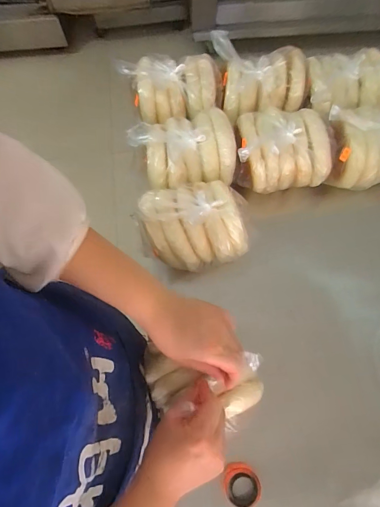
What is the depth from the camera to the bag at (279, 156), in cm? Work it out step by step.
Edge pixels: (238, 150), (331, 150)
Real size parallel to the image plane ~ 16.7 cm
Size in the image = 331 - 238 = 93 px
Focal length ~ 330 px
Depth = focal length * real size / size in the image = 330 * 16.7 / 93 = 59.3 cm
